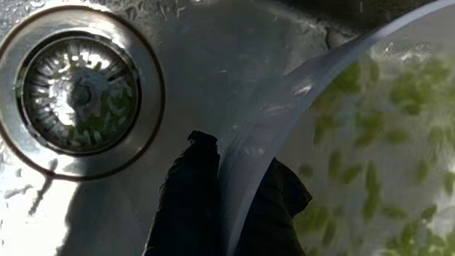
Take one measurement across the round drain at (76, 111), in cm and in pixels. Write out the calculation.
True span ≈ 11.7 cm
Edges: (76, 7), (76, 178)
Span in pixels = 178 - 7 = 171 px
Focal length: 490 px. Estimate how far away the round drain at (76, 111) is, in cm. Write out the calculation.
Distance = focal length · true span / span in pixels = 490 · 11.7 / 171 = 33.5 cm
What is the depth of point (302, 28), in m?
0.357
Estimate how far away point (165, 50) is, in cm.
34.6
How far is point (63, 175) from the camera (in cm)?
35.2
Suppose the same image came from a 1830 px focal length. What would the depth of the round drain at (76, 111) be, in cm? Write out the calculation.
Distance = focal length · true span / span in pixels = 1830 · 11.7 / 171 = 125.2 cm
